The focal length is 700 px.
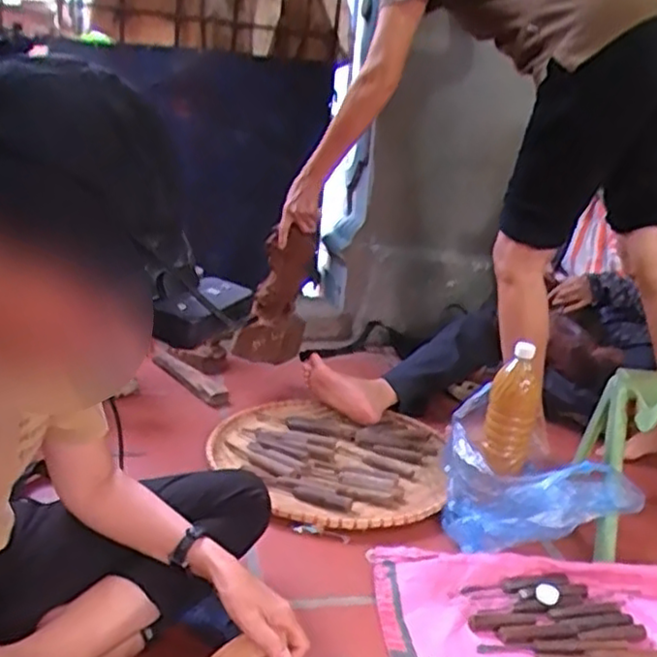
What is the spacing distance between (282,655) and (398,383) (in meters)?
0.885

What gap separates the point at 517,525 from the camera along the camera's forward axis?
3.584 ft

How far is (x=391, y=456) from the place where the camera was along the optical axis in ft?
4.596

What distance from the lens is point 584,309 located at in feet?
5.249

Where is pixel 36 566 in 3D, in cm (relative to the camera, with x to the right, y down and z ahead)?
(-33.6, 27.4, 80.2)

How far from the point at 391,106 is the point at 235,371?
810 millimetres

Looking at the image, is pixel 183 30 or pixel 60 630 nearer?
pixel 60 630

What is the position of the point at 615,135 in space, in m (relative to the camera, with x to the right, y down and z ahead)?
(0.492, -0.331, 1.192)

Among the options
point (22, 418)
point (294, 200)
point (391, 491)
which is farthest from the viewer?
point (294, 200)

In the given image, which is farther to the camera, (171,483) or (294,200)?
(294,200)

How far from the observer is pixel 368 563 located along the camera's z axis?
107.9cm

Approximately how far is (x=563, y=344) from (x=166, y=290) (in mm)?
1160

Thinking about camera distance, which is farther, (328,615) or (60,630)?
(328,615)

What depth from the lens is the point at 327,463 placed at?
1336 mm

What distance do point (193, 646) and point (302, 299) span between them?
1.402 m

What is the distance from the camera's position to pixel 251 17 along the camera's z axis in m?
1.828

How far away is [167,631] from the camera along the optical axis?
884mm

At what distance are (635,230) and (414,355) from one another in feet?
1.813

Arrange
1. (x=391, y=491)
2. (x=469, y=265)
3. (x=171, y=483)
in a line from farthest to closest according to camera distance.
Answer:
1. (x=469, y=265)
2. (x=391, y=491)
3. (x=171, y=483)

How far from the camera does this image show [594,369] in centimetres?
149.6

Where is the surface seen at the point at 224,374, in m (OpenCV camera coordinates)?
(-0.253, 0.112, 1.693)

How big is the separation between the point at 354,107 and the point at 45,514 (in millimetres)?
842

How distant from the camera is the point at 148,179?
0.491 m
